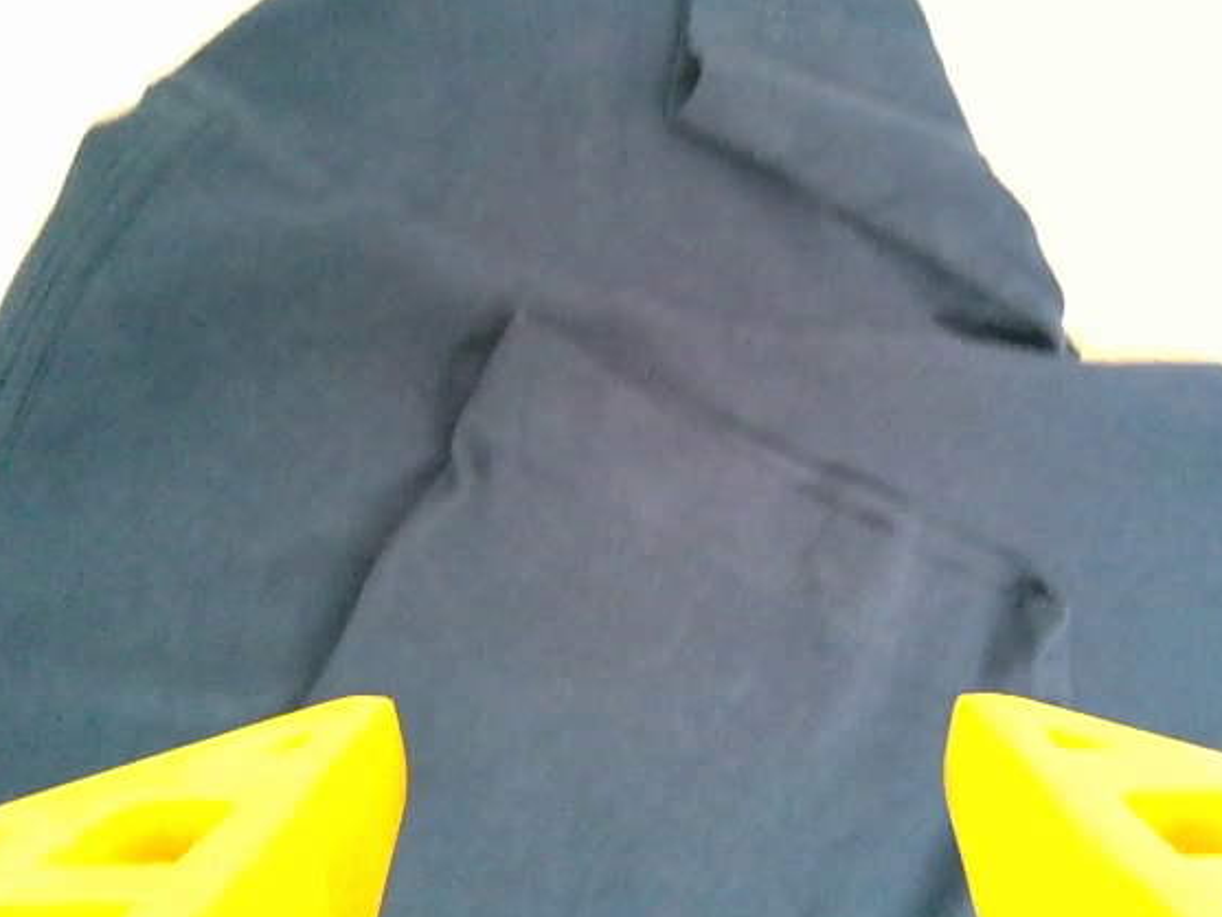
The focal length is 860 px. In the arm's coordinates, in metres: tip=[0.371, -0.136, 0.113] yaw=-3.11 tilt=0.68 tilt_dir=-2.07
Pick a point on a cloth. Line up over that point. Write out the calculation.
Cloth: pixel (703, 615)
Going straight down, the gripper lands at: (500, 639)
Offset right in the picture ≈ 0.045 m
Offset up in the picture ≈ 0.004 m
Picture right, in the arm's axes = (cos(yaw), sin(yaw)) = (cos(-3.11), sin(-3.11)) = (-1.000, -0.032)
Picture up, in the arm's axes = (-sin(yaw), cos(yaw)) = (0.032, -1.000)
Move = offset right × picture right + offset up × picture up = 0.045 × (-1.000, -0.032) + 0.004 × (0.032, -1.000) = (-0.045, -0.005) m
Goal = tip + move = (0.371, -0.136) + (-0.045, -0.005) = (0.326, -0.141) m
Distance to move = √((-0.045)² + (-0.005)²) = 0.045 m
Lined up to begin with (within 0.02 m)? 0.045 ≥ 0.02, so no
